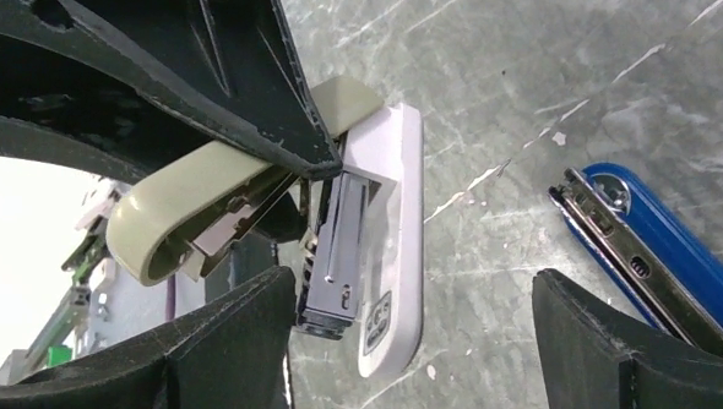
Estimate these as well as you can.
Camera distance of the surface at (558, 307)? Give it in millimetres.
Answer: Roughly 110 mm.
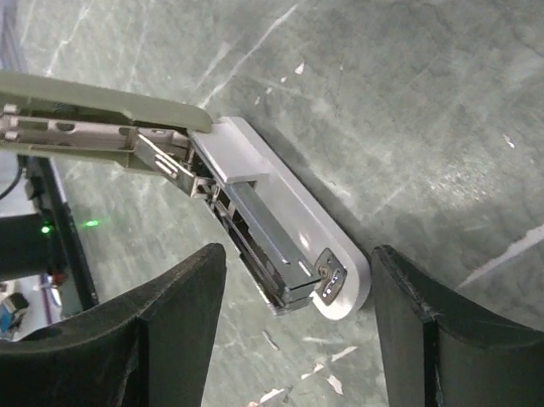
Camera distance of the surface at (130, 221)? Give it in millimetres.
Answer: Roughly 332 mm.
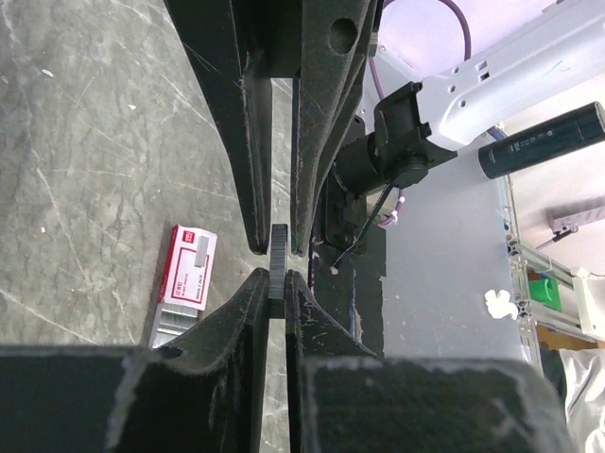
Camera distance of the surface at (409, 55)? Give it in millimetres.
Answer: Roughly 710 mm.
